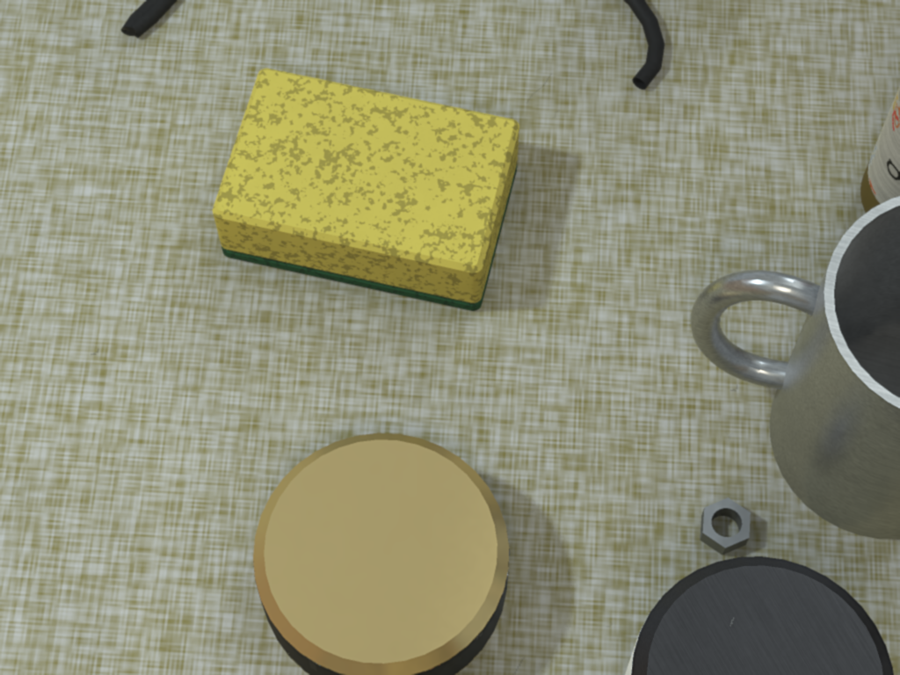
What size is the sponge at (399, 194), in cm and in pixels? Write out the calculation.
Physical size ≈ 10.2 cm
Edge pixels: (229, 157), (504, 217)
Apparent size = √((504 − 229)² + (217 − 157)²) = 281 px
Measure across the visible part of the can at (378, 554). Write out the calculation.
Physical size ≈ 8.4 cm
Edge pixels: (253, 554), (508, 554)
Apparent size = 508 − 253 = 255 px
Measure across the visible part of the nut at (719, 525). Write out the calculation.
Physical size ≈ 1.7 cm
Edge pixels: (700, 524), (749, 527)
Apparent size = √((749 − 700)² + (527 − 524)²) = 49 px
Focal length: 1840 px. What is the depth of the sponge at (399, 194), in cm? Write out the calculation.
Depth = focal length × physical size ÷ apparent size = 1840 × 10.2 ÷ 281 = 66.8 cm
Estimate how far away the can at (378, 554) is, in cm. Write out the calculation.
Depth = focal length × physical size ÷ apparent size = 1840 × 8.4 ÷ 255 = 60.6 cm
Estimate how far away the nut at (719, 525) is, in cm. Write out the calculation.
Depth = focal length × physical size ÷ apparent size = 1840 × 1.7 ÷ 49 = 63.8 cm
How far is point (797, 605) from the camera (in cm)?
52.1
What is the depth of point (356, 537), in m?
0.608
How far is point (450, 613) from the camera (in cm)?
59.7
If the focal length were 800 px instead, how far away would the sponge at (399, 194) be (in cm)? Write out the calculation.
Depth = focal length × physical size ÷ apparent size = 800 × 10.2 ÷ 281 = 29.0 cm
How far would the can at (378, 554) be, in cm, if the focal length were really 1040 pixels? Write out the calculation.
Depth = focal length × physical size ÷ apparent size = 1040 × 8.4 ÷ 255 = 34.3 cm
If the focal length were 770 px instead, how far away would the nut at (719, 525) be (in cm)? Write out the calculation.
Depth = focal length × physical size ÷ apparent size = 770 × 1.7 ÷ 49 = 26.7 cm
